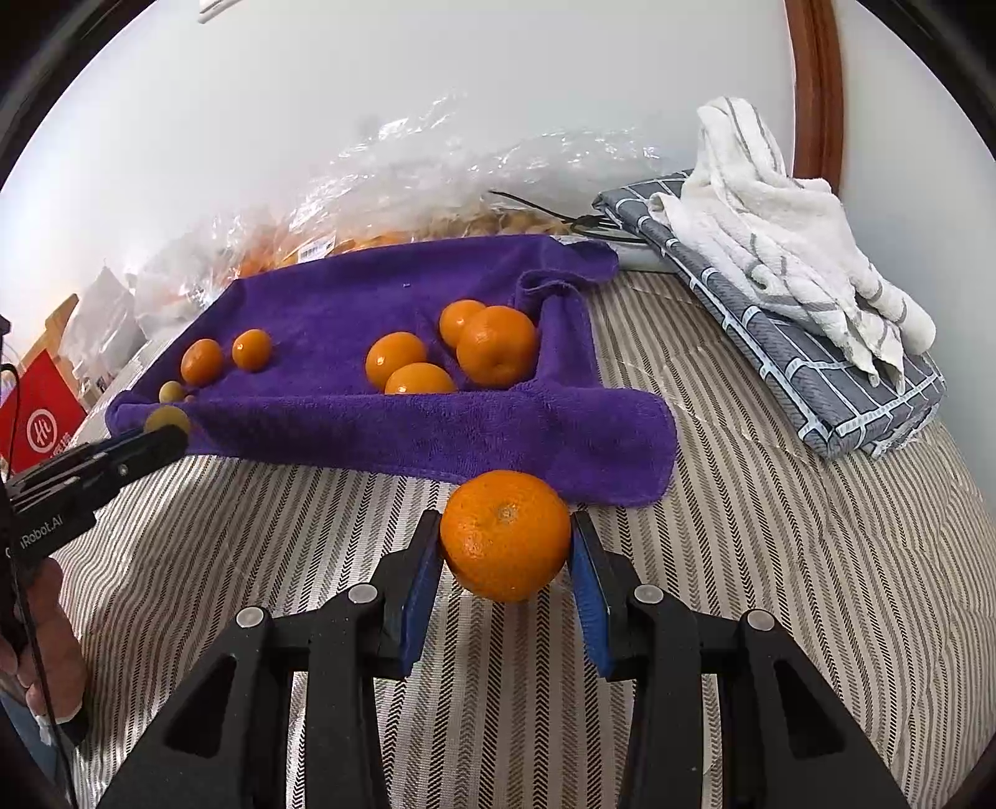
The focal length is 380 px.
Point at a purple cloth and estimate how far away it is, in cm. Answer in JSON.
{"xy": [599, 445], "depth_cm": 14.5}
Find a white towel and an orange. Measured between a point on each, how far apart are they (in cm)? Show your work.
White towel: at (776, 231), depth ≈ 17.8 cm
Orange: at (499, 341), depth ≈ 17.6 cm
Gap in the image plane ≈ 19.6 cm
Depth gap = 17.8 - 17.6 = 0.2 cm
Straight-line distance = sqrt(gap in the image plane^2 + depth gap^2) = sqrt(19.6^2 + 0.2^2) = 19.6 cm
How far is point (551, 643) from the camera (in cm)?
11.4
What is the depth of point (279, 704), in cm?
5.0
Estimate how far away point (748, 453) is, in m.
0.16
